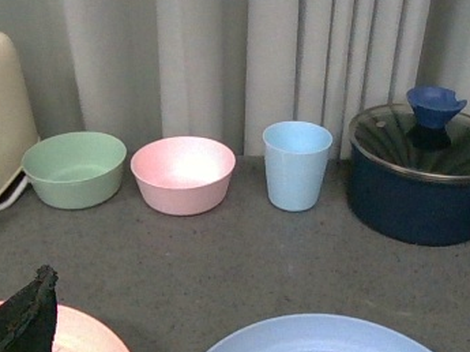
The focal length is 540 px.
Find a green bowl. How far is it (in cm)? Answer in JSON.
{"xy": [64, 186], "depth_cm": 59.1}
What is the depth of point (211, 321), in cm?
47.2
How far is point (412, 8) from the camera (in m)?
0.611
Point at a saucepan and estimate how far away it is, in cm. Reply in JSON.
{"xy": [431, 164], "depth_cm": 53.2}
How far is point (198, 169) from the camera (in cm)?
66.6
